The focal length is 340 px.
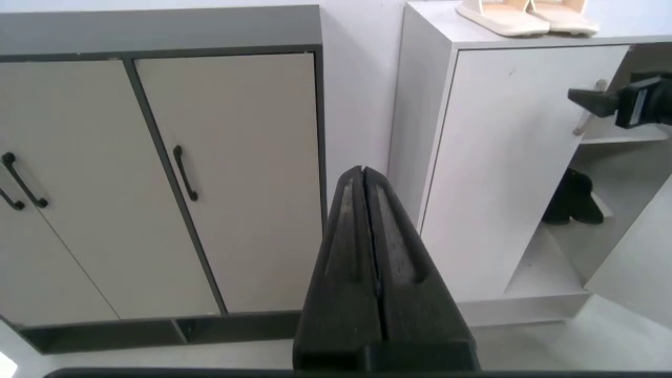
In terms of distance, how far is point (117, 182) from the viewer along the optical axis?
0.511 metres

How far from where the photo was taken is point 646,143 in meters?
0.641

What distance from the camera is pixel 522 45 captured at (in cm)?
43.9

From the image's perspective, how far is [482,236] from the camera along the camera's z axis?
0.645m

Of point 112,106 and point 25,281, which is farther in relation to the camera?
point 25,281

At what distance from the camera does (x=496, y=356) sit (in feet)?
2.608

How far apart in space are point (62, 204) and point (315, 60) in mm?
451

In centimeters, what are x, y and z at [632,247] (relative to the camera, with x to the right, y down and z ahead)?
(59.5, 10.5, 67.4)

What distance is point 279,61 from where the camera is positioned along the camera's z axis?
42.6 centimetres

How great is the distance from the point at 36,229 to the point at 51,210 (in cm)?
5.7

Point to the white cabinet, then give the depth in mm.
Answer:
(504, 158), 537 mm

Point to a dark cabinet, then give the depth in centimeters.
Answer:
[158,42], 43.7 centimeters

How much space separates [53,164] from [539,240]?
102.3 centimetres

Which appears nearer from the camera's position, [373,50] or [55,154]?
[55,154]

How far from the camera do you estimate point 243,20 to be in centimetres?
54.1

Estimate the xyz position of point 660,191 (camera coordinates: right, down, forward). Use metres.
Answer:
(0.590, -0.005, 0.610)

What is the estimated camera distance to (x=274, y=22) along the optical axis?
532mm

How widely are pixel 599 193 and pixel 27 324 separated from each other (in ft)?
4.086
